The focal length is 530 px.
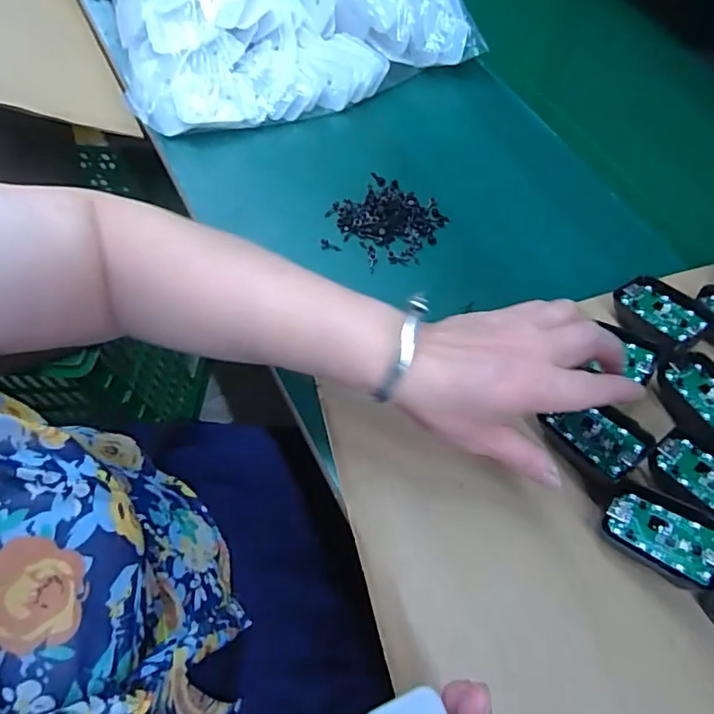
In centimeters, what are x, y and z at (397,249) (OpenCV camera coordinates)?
(3.8, -9.2, 44.4)

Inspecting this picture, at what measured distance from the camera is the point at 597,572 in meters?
0.319

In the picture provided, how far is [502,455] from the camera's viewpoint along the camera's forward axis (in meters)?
0.286

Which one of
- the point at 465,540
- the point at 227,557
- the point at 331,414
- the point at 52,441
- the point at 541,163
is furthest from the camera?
the point at 541,163

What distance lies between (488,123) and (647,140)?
16.3 centimetres

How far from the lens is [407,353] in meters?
0.271

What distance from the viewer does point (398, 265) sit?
0.440m

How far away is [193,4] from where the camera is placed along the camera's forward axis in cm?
49.5

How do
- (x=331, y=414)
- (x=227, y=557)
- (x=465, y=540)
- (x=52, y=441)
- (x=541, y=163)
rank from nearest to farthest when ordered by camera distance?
1. (x=52, y=441)
2. (x=465, y=540)
3. (x=331, y=414)
4. (x=227, y=557)
5. (x=541, y=163)

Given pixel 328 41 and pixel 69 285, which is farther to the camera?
pixel 328 41

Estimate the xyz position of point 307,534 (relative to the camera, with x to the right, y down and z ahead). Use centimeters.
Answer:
(-4.2, 16.8, 52.4)

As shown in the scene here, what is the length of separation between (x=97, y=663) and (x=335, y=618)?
0.296 meters

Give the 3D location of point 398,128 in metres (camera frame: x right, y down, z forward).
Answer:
(0.046, -0.233, 0.525)

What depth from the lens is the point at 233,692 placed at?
35.7 centimetres

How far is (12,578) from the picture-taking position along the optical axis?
0.229 meters

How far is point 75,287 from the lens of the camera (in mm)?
296

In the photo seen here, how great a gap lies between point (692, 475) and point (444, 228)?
0.893ft

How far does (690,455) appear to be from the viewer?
12.93 inches

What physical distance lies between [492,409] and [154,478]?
282 millimetres

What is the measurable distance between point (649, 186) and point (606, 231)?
0.075 meters

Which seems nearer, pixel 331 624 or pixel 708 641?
pixel 708 641

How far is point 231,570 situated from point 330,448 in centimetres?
13.1

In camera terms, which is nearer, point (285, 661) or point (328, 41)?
point (285, 661)
